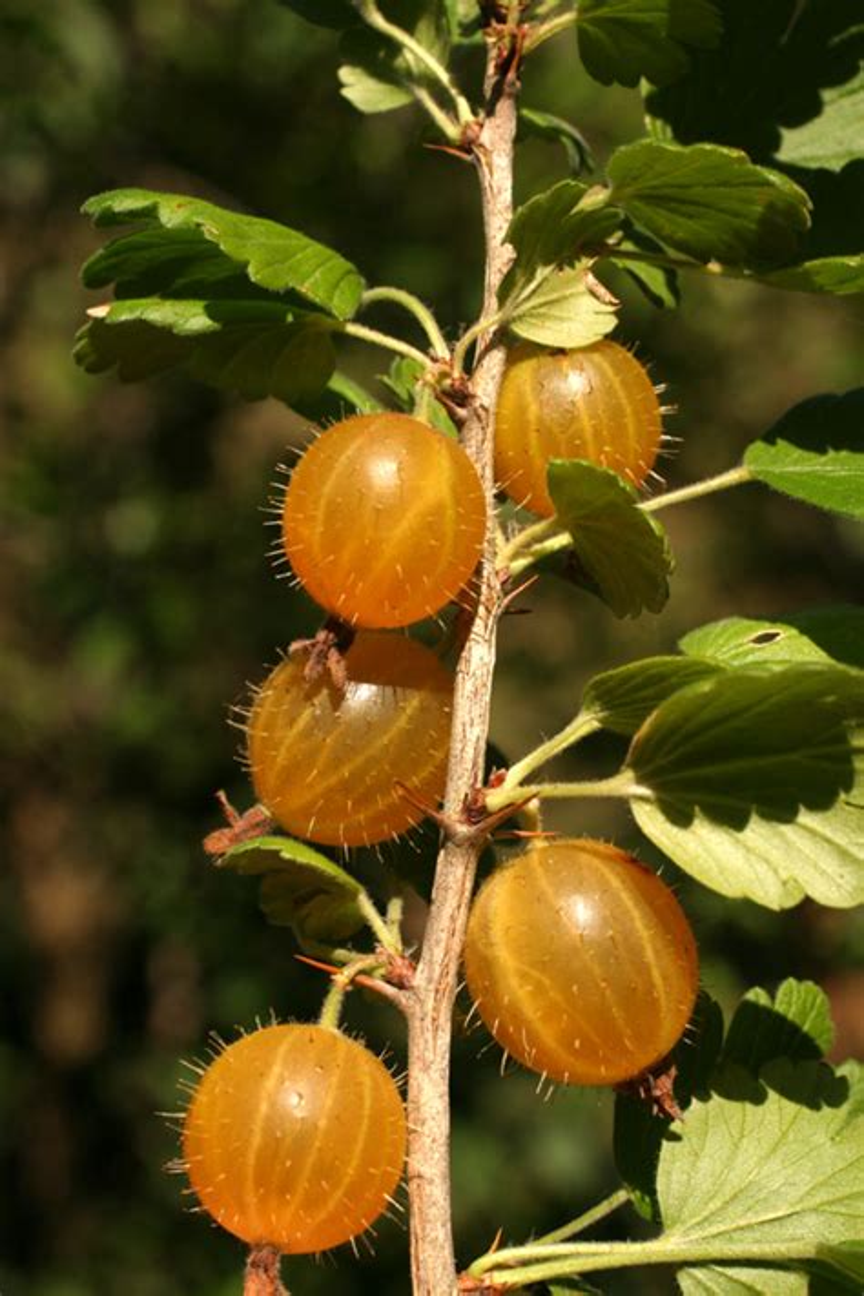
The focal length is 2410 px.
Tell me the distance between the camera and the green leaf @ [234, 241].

174 millimetres

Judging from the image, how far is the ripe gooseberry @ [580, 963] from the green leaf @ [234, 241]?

57 millimetres

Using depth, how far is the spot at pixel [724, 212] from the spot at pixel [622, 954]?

54 millimetres

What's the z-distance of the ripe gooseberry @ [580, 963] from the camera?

168 millimetres

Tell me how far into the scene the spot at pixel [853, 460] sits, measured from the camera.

188 millimetres

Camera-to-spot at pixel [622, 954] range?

167 millimetres

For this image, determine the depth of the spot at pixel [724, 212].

174 millimetres

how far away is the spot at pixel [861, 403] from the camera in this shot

191 millimetres

